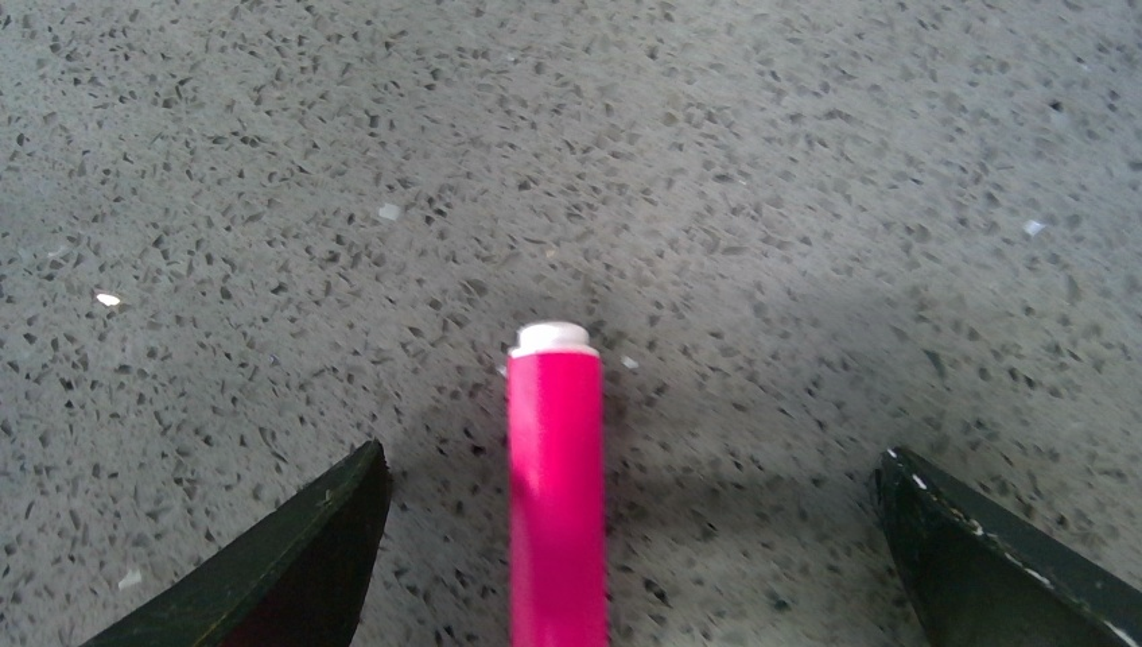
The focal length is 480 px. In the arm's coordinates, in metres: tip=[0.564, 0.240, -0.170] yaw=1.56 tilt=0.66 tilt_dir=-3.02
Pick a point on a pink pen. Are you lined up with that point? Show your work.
Pink pen: at (552, 363)
Where the gripper would land if it went straight down: (607, 441)
Error right in the picture ≈ -0.010 m
Error up in the picture ≈ 0.016 m
Picture right, in the arm's axes = (cos(yaw), sin(yaw)) = (cos(1.56), sin(1.56)) = (0.011, 1.000)
Picture up, in the arm's axes = (-sin(yaw), cos(yaw)) = (-1.000, 0.011)
Move = error right × picture right + error up × picture up = -0.010 × (0.011, 1.000) + 0.016 × (-1.000, 0.011) = (-0.016, -0.010) m
New position = tip + move = (0.564, 0.240) + (-0.016, -0.010) = (0.548, 0.230) m
Length of the move = √((-0.016)² + (-0.010)²) = 0.019 m
Lined up (within 0.02 m)? 0.019 < 0.02, so yes
